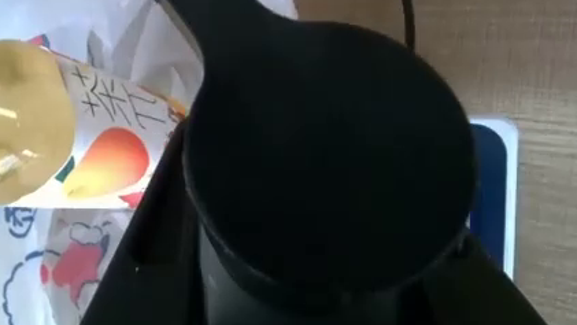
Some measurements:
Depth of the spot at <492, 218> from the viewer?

Around 165 millimetres.

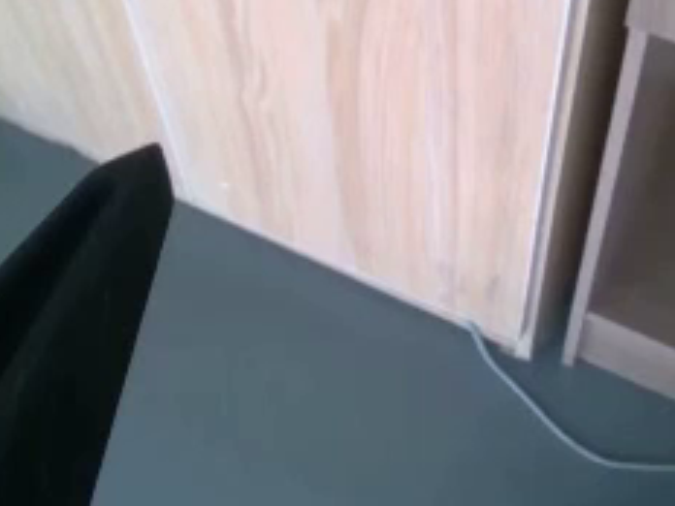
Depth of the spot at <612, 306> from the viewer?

Around 1037 millimetres.

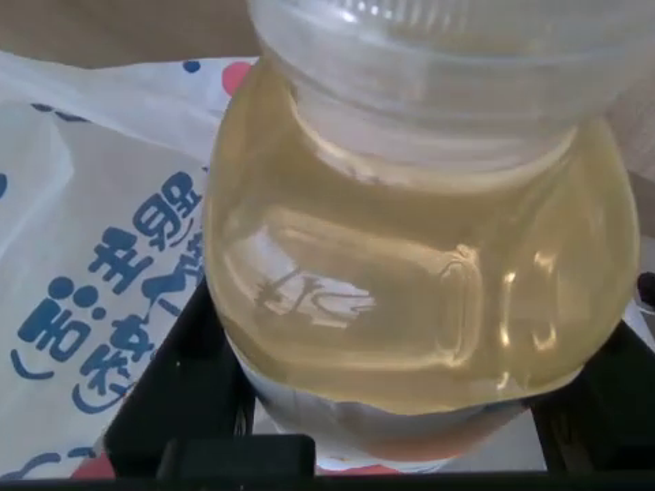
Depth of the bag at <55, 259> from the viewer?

Around 174 millimetres.

